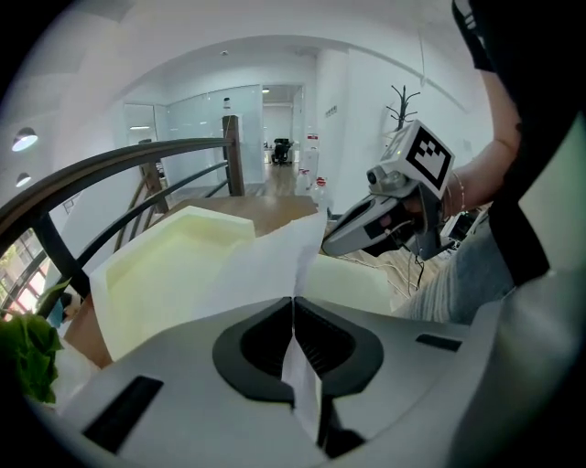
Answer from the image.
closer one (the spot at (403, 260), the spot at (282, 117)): The spot at (403, 260)
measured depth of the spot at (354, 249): 0.15 m
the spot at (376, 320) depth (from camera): 0.06 m
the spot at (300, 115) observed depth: 2.75 m
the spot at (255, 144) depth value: 3.02 m
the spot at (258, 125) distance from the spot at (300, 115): 1.04 m
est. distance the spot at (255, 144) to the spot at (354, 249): 3.72 m
